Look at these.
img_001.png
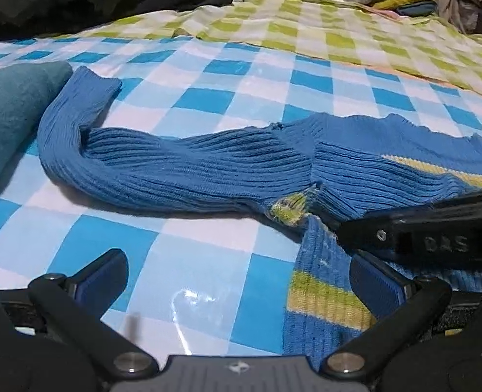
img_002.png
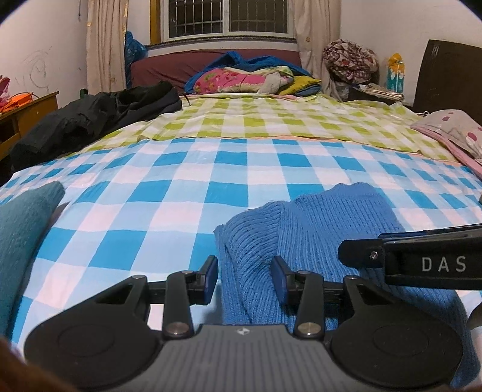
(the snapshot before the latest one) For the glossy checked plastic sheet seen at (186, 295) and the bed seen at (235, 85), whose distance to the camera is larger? The bed
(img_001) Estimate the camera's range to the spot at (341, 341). About 17.1 centimeters
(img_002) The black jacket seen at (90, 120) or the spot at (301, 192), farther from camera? The black jacket seen at (90, 120)
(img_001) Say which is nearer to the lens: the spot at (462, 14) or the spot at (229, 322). The spot at (229, 322)
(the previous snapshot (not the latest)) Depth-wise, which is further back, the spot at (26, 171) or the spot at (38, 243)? The spot at (26, 171)
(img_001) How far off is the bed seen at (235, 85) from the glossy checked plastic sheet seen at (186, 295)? About 28.6 centimeters
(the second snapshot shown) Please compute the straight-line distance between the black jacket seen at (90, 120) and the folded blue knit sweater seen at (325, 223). About 64.7 centimeters
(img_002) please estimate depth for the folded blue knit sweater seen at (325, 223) About 19.6 centimeters
